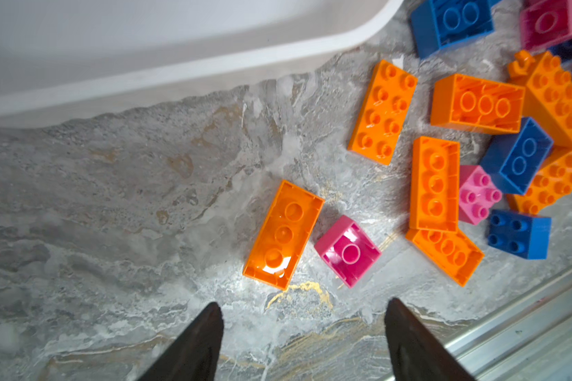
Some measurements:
Q: If this photo were turned upside down, which would then appear lower in it: the studded orange brick at <434, 171> or the pink brick at <345, 248>?
A: The studded orange brick.
Q: If you number the objects in this photo along a horizontal line so that the studded orange brick at <434, 171> gets a smaller number than the pink brick at <345, 248>, do you start counting from the right or left?
A: Right.
Q: Which word, right or left, makes 'the studded orange brick at <434, 171> is not to the ___ of the gripper' true from the camera's view?
A: Left.
Q: Taking image rows numbered from the bottom, is the row of the pink brick at <345, 248> minus the row of the studded orange brick at <434, 171> negative or positive?
A: Negative.
